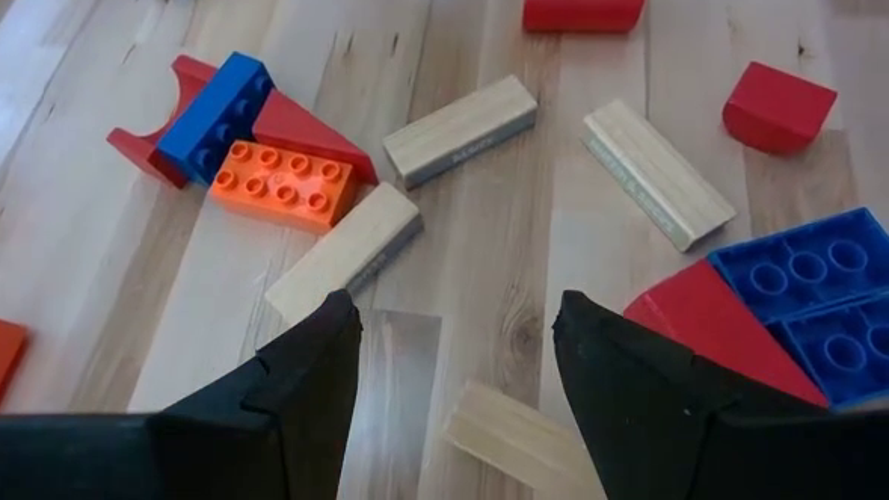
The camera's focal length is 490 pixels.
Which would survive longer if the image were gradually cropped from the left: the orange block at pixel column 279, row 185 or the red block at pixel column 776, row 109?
The red block
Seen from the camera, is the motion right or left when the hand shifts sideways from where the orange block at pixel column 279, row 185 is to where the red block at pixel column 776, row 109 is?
Right
